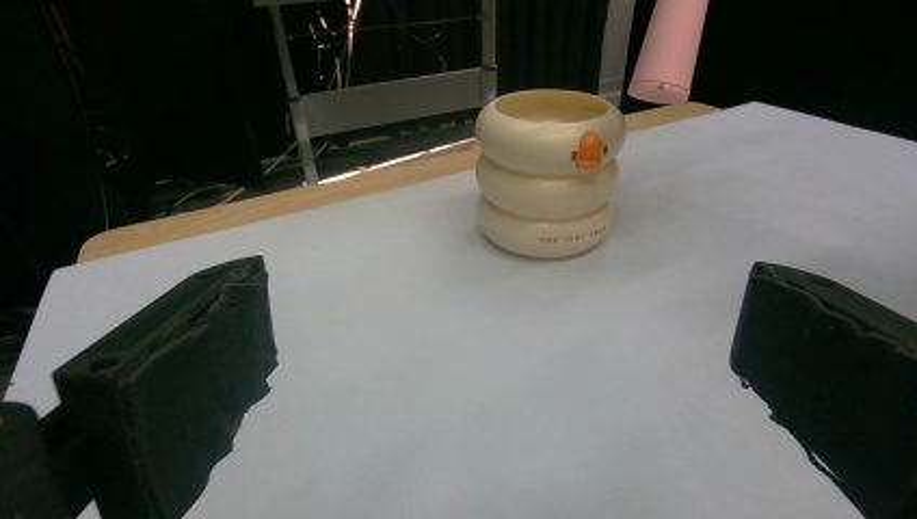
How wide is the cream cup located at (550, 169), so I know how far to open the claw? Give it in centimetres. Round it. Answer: ~10 centimetres
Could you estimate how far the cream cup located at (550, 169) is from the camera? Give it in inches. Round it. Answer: ~12 inches
